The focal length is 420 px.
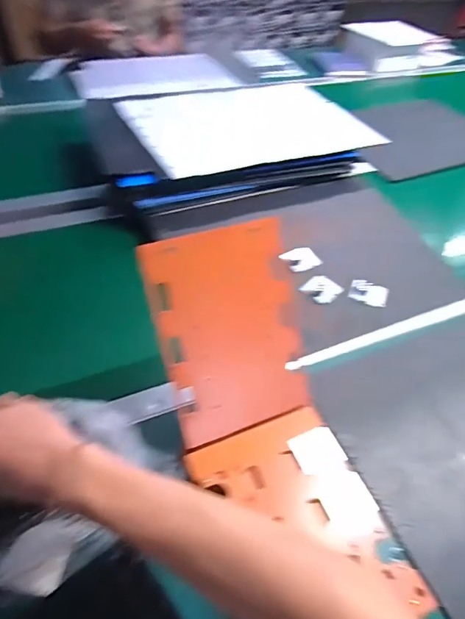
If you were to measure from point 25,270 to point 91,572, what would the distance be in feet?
2.00

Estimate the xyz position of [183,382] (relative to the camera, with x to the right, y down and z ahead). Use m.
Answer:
(-0.055, 0.082, 0.471)

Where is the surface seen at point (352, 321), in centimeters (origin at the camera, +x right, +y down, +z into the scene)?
(19.3, 2.0, 67.4)

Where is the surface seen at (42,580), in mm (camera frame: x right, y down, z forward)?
(-186, 265, 409)

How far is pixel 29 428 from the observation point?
382 millimetres

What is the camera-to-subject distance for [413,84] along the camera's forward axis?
1313mm

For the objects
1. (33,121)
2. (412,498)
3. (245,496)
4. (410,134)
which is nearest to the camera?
(245,496)

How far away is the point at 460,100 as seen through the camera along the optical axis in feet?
4.05

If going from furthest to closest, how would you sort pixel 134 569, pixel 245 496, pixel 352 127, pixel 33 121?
pixel 33 121, pixel 352 127, pixel 245 496, pixel 134 569

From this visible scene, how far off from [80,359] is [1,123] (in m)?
0.70

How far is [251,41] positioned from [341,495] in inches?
90.16

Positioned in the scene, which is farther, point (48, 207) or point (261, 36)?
point (261, 36)

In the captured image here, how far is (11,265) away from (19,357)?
0.19 m

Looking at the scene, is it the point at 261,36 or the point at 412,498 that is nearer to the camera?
the point at 412,498

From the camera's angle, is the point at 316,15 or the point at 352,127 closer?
the point at 352,127

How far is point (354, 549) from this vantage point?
42.7 centimetres

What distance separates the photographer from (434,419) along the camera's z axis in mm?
570

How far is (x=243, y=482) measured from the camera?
468 mm

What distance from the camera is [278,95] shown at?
95.9 centimetres

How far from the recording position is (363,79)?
1360mm

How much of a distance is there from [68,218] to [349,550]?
29.11 inches

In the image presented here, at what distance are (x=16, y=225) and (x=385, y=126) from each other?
47.52 inches

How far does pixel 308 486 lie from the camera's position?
0.48m
